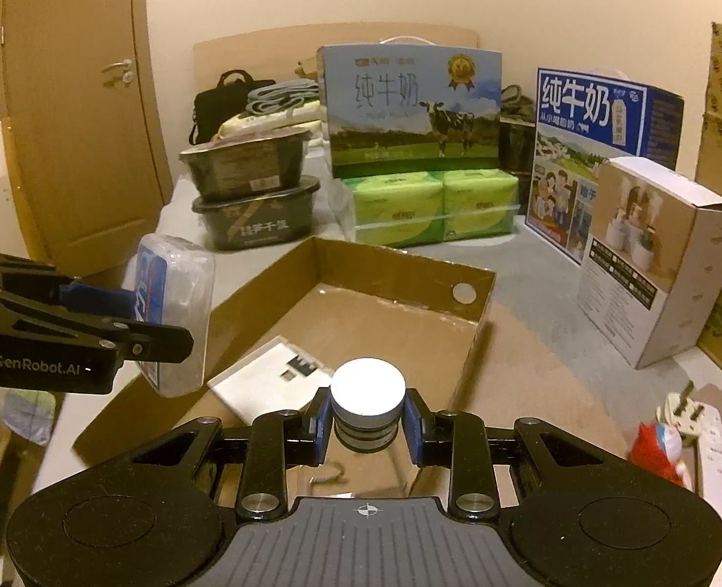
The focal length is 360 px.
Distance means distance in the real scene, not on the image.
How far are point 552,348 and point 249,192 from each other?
0.46m

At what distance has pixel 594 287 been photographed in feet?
1.16

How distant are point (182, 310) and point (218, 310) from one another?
14.1 centimetres

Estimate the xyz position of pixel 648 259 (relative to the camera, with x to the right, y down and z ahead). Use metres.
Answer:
(0.268, -0.035, 0.264)

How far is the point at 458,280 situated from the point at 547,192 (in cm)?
28.5

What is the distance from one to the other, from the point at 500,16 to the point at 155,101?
1.60 m

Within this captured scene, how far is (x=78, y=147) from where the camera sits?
4.092 feet

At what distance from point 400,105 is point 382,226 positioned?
0.18 m

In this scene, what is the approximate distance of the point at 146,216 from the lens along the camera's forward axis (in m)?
1.55

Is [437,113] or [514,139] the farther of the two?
[514,139]

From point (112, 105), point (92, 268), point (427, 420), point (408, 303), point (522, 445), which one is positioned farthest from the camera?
point (92, 268)

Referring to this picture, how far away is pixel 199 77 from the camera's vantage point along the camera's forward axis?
1250mm

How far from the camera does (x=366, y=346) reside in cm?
35.4

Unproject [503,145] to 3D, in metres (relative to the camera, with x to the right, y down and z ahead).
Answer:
(0.246, -0.260, 0.569)

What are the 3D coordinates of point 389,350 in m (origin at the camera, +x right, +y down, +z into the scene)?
(0.027, 0.054, 0.347)

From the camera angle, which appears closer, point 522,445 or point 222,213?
point 522,445

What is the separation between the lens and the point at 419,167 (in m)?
0.53

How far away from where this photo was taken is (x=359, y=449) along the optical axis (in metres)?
0.13

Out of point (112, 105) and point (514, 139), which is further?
point (112, 105)

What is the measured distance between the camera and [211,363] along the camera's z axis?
30.8 centimetres

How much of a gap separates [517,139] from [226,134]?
2.877 feet

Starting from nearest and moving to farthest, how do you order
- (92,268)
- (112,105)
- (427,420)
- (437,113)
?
(427,420) → (437,113) → (112,105) → (92,268)

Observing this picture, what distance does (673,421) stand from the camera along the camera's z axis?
0.21 metres
